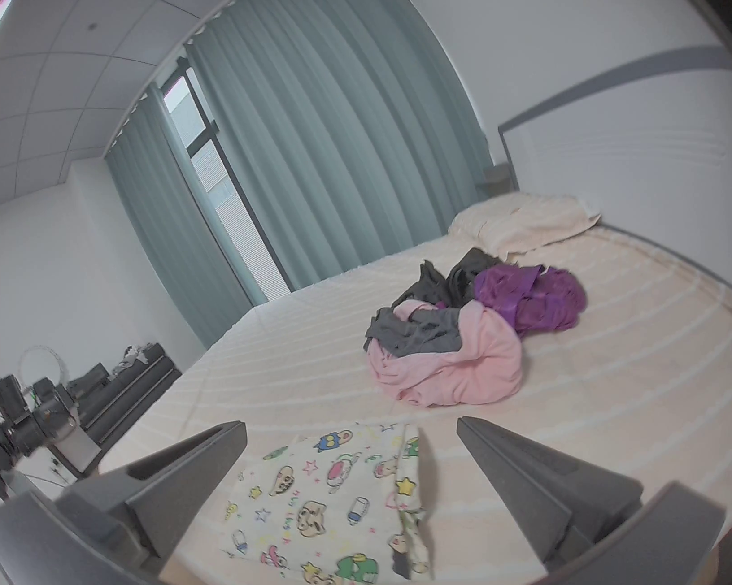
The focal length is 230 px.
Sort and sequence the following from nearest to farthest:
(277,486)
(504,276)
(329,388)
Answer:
(277,486), (504,276), (329,388)

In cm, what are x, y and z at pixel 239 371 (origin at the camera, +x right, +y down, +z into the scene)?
(-46.8, 29.3, 75.8)

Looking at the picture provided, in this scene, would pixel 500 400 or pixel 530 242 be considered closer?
pixel 500 400

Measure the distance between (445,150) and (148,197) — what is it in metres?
2.78

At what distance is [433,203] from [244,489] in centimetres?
171.8

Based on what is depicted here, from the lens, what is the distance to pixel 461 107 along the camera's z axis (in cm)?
124.0

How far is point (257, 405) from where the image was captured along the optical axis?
1.734 ft

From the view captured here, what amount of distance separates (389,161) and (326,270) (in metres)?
0.92

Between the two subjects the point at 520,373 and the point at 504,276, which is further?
the point at 504,276

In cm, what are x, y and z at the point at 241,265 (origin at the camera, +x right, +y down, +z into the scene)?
(-111.6, -25.9, 191.9)

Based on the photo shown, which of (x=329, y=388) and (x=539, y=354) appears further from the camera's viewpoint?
(x=329, y=388)

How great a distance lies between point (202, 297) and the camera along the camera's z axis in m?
2.12

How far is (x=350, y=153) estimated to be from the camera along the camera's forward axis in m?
1.43

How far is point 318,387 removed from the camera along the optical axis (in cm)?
51.8

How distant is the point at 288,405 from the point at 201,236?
6.740 feet

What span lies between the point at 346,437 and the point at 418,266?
79.1 centimetres

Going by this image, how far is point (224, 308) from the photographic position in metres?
2.13

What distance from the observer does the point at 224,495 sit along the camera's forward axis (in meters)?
0.28

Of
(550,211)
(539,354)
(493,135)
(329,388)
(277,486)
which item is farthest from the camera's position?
(493,135)

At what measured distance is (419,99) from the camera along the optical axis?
1.26 meters

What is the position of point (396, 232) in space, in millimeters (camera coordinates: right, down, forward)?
(218, -418, 1618)

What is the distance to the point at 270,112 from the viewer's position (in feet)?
4.43

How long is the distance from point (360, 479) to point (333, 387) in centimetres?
27.1
